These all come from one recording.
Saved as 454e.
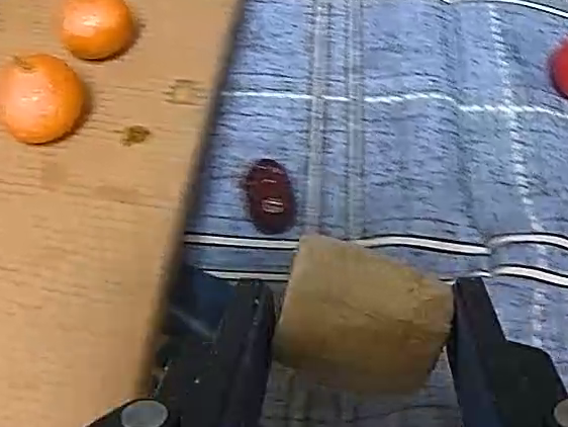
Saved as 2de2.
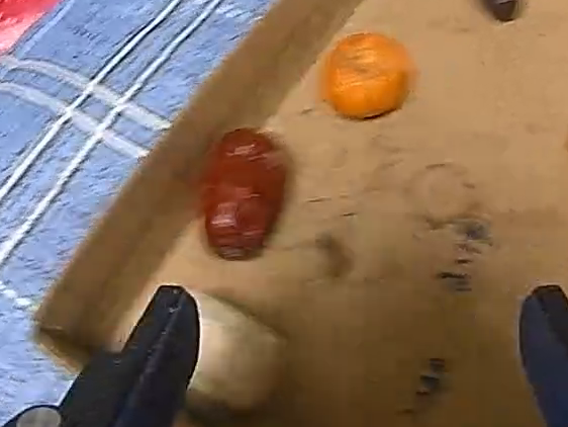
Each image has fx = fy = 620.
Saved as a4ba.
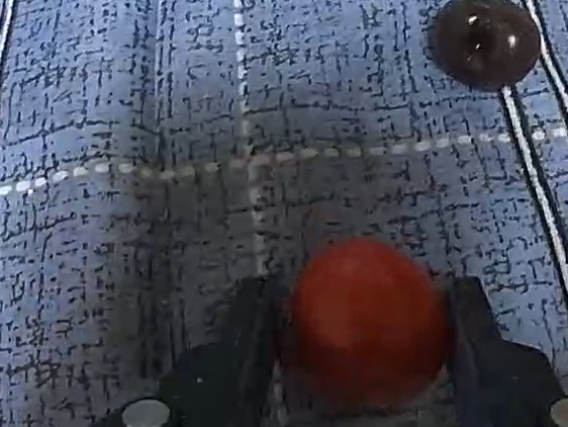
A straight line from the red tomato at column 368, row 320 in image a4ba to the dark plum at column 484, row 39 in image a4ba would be 7.7cm long.
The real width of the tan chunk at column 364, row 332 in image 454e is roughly 3.0cm.
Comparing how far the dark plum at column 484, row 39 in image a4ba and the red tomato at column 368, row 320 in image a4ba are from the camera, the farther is the dark plum.
